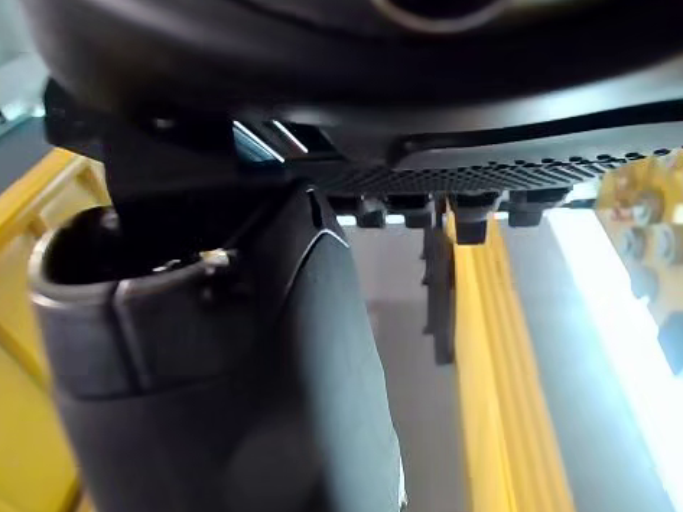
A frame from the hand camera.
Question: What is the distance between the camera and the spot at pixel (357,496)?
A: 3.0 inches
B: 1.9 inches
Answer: A

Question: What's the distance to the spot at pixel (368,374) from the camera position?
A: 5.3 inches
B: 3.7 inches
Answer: B

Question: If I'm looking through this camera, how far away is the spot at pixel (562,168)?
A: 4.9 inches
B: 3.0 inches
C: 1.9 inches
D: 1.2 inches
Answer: B

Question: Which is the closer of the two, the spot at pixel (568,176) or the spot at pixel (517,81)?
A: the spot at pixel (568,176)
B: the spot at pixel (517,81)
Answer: B

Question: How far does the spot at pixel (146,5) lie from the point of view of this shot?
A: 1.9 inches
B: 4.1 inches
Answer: A

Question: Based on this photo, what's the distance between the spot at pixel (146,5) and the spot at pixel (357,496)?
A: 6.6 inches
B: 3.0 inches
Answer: B

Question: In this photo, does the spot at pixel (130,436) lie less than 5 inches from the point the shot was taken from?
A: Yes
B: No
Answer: A

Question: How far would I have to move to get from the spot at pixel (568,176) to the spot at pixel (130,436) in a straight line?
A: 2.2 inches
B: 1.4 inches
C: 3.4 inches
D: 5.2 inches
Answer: C

